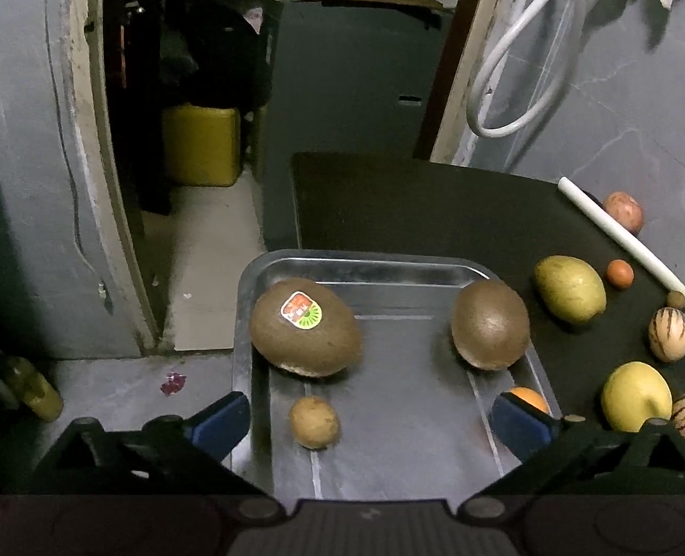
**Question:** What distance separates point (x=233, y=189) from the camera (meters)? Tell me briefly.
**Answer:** I'd estimate 1.625 m.

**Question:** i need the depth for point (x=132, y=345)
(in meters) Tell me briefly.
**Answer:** Around 0.974 m.

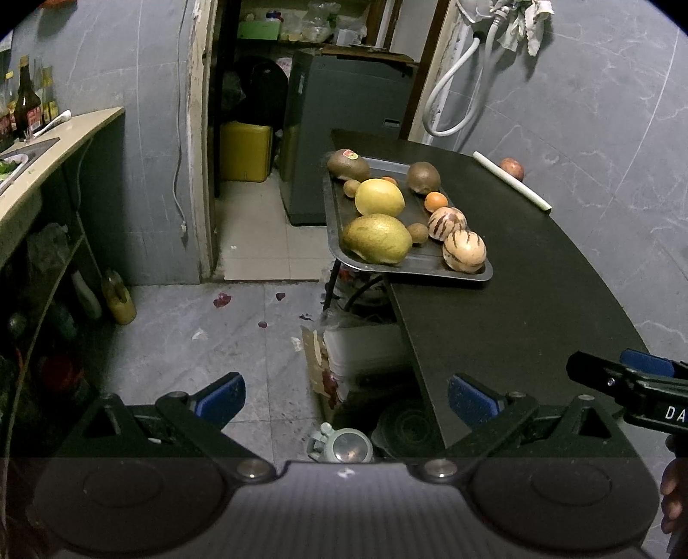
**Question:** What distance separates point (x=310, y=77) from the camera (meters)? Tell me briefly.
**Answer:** I'd estimate 1.033 m.

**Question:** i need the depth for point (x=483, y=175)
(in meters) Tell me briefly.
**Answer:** Around 0.659 m.

